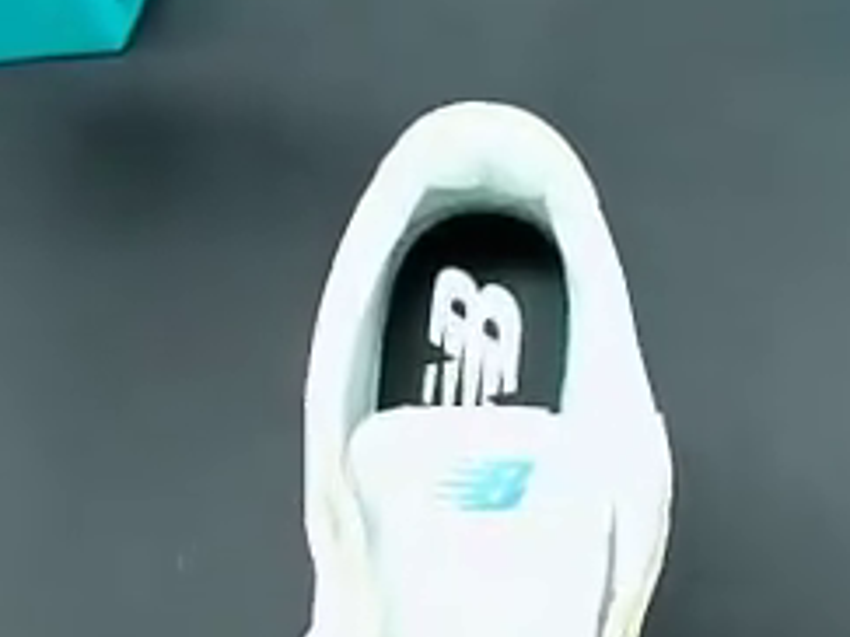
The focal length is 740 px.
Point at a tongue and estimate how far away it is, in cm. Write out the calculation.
Location: (487, 502)
Opposite edges: (372, 553), (606, 553)
Span in the image = 606 − 372 = 234 px
Physical span ≈ 5.2 cm
Distance from the camera = focal length × physical span ÷ span in the image = 740 × 5.2 ÷ 234 = 16.4 cm
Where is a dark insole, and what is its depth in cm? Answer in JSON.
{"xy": [480, 299], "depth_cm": 23.1}
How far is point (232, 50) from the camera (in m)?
0.294
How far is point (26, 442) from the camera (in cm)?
25.9
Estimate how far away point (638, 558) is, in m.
0.154
